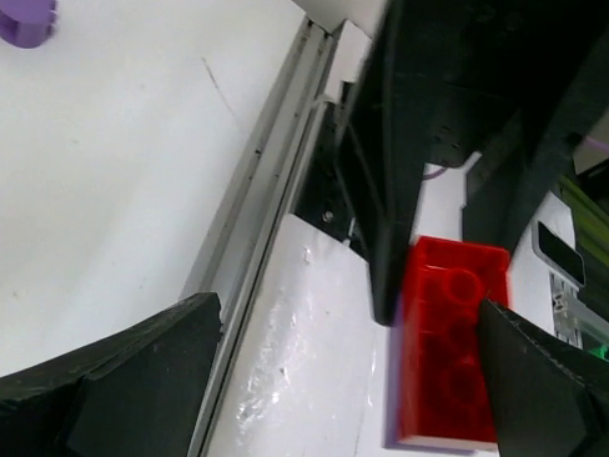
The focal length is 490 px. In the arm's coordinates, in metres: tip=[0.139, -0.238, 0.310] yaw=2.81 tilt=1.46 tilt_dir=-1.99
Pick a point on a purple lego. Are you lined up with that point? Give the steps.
Purple lego: at (24, 16)
Spot straight below the gripper: (110, 444)
Error right in the picture ≈ -0.162 m
Error up in the picture ≈ 0.316 m
Picture right, in the arm's axes = (cos(yaw), sin(yaw)) = (cos(2.81), sin(2.81)) = (-0.946, 0.326)
Picture up, in the arm's axes = (-sin(yaw), cos(yaw)) = (-0.326, -0.946)
Move = error right × picture right + error up × picture up = -0.162 × (-0.946, 0.326) + 0.316 × (-0.326, -0.946) = (0.050, -0.352) m
Goal = tip + move = (0.139, -0.238) + (0.050, -0.352) = (0.189, -0.590) m
Length of the move = √(0.050² + (-0.352)²) = 0.356 m
Lined up (within 0.02 m)? 0.356 ≥ 0.02, so no
